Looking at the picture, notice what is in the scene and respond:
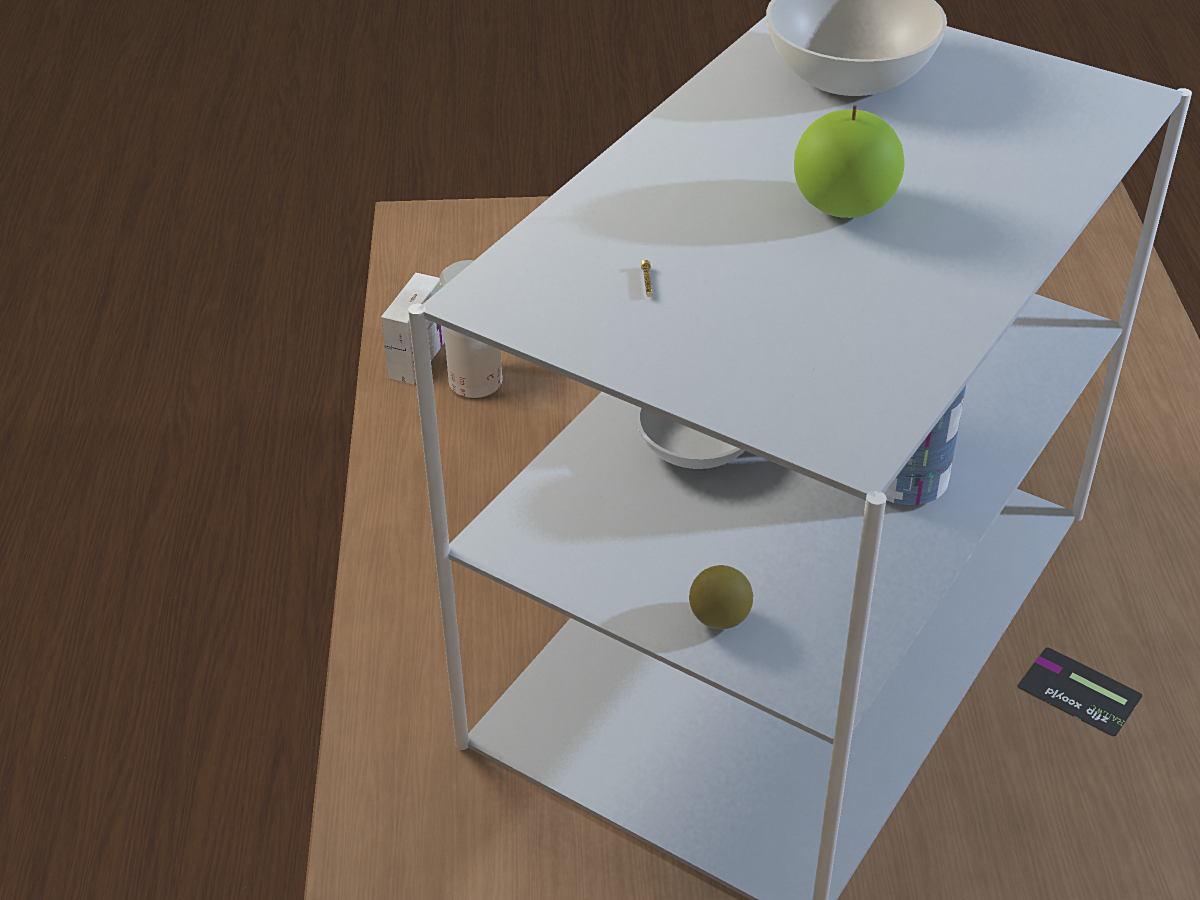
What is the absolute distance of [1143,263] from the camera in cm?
131.8

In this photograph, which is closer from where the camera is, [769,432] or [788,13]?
[769,432]

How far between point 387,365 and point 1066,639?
695 millimetres

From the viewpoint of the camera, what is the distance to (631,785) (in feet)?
4.238

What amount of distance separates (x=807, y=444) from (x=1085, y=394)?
78.6 cm

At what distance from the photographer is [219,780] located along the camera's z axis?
2.187m

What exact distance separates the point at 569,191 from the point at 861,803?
1.696 ft

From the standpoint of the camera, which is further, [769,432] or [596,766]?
[596,766]

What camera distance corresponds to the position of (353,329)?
289.2cm

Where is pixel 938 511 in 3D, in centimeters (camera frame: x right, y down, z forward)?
(24.4, 4.4, 120.6)

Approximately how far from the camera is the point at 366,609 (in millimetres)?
1437

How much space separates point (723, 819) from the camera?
1.268 m

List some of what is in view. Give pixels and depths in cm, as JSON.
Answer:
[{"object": "bowl", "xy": [855, 40], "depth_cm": 126.5}, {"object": "card", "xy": [1080, 691], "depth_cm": 136.2}]

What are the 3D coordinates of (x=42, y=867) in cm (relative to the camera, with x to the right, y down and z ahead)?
(-69.7, 52.2, 209.1)

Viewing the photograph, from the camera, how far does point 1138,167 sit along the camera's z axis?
3.245m

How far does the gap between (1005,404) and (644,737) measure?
0.384 m

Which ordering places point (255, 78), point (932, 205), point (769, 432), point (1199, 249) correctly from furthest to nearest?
point (255, 78), point (1199, 249), point (932, 205), point (769, 432)

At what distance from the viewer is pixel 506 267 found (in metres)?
1.069
